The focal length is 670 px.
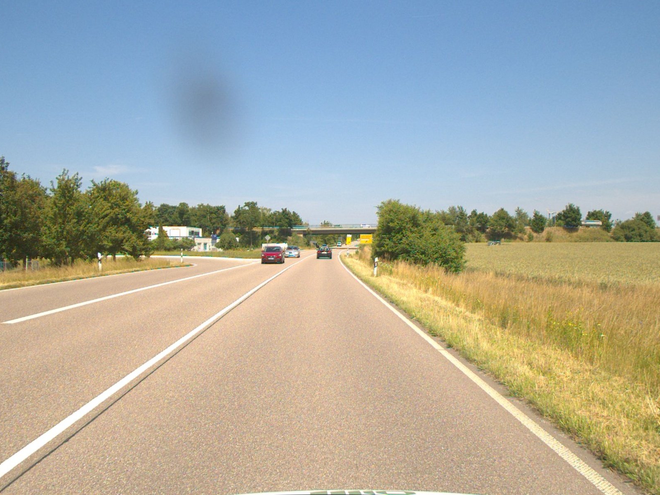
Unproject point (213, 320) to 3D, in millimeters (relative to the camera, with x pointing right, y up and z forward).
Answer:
(-2351, -1404, 13421)

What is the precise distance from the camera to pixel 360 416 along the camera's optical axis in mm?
6139

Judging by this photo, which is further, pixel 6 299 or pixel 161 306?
pixel 6 299

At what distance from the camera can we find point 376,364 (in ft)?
28.3

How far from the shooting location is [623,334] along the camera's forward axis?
10.1 m

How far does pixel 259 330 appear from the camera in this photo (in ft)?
39.6

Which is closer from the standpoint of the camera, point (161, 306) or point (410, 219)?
point (161, 306)

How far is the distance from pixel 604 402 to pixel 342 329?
6.32 m

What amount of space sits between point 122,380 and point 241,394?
156cm

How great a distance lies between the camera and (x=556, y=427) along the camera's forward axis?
569 cm

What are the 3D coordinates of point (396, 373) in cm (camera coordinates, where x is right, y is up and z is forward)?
(80, -144, 804)

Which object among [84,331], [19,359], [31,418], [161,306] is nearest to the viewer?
[31,418]

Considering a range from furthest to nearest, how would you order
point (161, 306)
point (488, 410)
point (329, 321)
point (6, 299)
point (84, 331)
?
point (6, 299) > point (161, 306) > point (329, 321) > point (84, 331) > point (488, 410)

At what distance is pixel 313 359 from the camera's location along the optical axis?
29.4 ft

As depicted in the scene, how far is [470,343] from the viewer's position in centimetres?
991

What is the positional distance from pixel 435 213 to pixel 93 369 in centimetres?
5161

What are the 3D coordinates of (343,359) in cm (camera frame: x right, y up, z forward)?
(18, -144, 906)

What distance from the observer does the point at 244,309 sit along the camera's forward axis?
15684mm

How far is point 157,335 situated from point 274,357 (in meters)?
2.87

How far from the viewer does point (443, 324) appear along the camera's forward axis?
12139 mm

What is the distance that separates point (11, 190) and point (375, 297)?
70.4ft

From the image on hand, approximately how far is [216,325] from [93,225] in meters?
31.6

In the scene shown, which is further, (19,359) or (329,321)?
(329,321)
